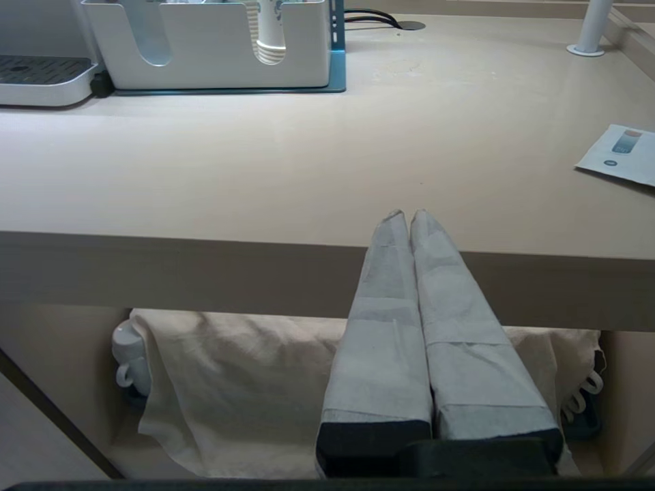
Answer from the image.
(1) Of the point at 230,241 and the point at 244,130, which lies nearer to the camera?
Solution: the point at 230,241
(2) Tell me the distance from the viewpoint to the point at 110,202.
Solution: ~41.5 centimeters
(3) Check whether the point at 38,266 lies at a greater depth than the point at 467,51. Write 1 for yes and 0 for no.
Solution: 0
(4) Can you tell how far the point at 69,40 is from the camera?
Solution: ~60.7 centimeters
